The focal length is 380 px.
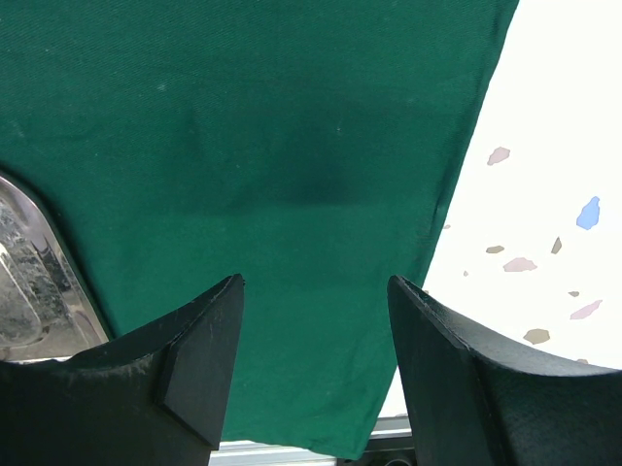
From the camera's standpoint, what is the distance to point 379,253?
204mm

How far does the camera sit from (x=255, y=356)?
247 millimetres

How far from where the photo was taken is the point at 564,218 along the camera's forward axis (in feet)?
0.669

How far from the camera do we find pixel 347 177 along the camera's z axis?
0.176 m

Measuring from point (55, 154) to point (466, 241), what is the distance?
0.658 feet

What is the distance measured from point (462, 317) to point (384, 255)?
0.351 ft

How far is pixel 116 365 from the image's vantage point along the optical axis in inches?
2.46

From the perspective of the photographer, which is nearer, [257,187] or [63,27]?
[63,27]

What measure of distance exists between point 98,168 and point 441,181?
155mm

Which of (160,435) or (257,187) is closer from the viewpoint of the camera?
(160,435)

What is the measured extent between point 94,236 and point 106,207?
0.019 m

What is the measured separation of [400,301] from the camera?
0.126m

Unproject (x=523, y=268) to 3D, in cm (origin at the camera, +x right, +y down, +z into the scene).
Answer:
(12.0, 1.7, 22.3)

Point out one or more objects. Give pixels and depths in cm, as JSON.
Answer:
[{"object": "cloth", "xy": [292, 116], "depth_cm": 15.8}]

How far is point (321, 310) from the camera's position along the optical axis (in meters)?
0.226

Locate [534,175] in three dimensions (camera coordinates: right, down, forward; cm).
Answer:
(10.6, -3.1, 18.6)

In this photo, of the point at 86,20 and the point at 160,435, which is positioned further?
the point at 86,20

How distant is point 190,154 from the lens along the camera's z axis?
0.538ft
